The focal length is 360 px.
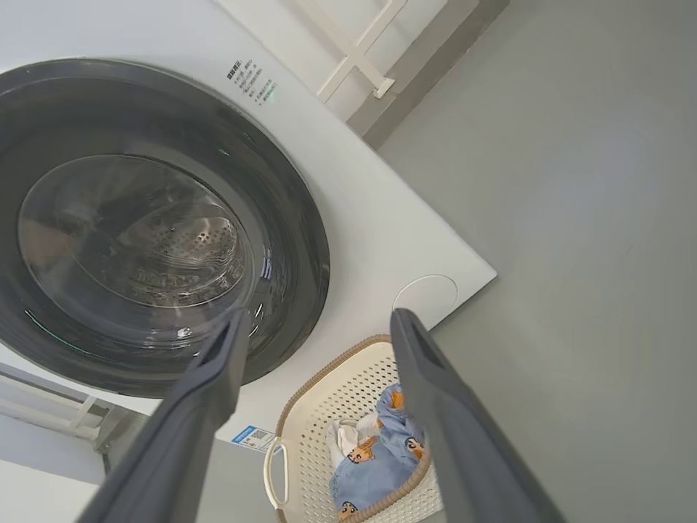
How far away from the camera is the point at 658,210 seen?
1.594 ft

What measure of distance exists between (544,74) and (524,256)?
0.452 m

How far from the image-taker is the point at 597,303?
0.479 m

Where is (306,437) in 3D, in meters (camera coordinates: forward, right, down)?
(0.596, -0.070, 0.293)

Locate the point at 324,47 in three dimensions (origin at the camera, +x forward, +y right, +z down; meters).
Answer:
(1.112, -0.077, -0.665)

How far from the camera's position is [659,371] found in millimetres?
398

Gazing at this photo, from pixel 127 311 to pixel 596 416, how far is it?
61.2 cm

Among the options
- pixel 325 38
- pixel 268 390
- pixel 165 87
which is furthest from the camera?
pixel 325 38

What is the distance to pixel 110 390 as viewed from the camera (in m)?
0.500

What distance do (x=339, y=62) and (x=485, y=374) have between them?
1.026 m

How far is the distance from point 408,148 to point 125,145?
32.44 inches

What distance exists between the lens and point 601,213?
1.772 ft

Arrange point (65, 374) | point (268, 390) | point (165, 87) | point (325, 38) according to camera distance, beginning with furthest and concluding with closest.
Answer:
point (325, 38) → point (268, 390) → point (65, 374) → point (165, 87)

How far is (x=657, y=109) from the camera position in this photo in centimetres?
56.0

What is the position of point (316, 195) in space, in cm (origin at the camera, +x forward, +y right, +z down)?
(43.8, -3.9, -8.0)

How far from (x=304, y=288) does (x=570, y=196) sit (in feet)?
1.437

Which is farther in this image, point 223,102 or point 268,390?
point 268,390

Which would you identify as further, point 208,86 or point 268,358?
point 268,358

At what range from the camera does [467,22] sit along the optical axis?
1.062 meters

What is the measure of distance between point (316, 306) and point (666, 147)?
20.58 inches

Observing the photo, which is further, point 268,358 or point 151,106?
point 268,358

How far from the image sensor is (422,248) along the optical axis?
0.520 m

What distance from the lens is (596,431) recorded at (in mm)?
408
